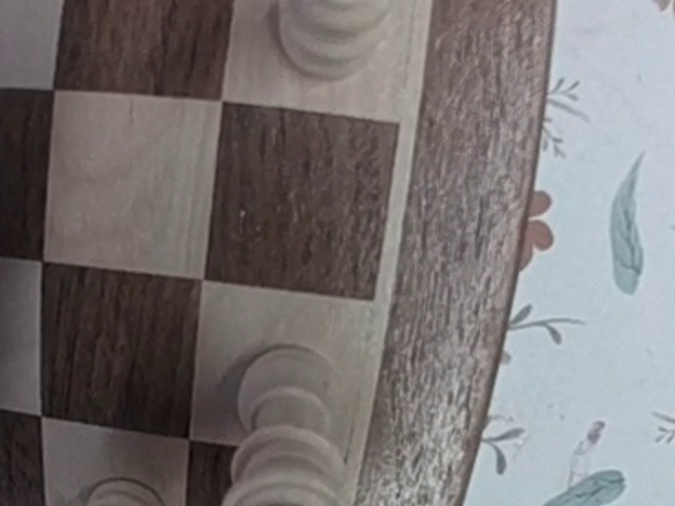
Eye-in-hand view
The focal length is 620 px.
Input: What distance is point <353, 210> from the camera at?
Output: around 10.4 cm
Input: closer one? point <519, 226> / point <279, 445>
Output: point <279, 445>
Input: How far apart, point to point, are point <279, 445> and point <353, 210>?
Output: around 4.5 cm
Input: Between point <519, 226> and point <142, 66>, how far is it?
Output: around 7.0 cm
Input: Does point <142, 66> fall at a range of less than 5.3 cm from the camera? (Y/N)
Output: N
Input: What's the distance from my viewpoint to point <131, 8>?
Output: around 9.6 cm
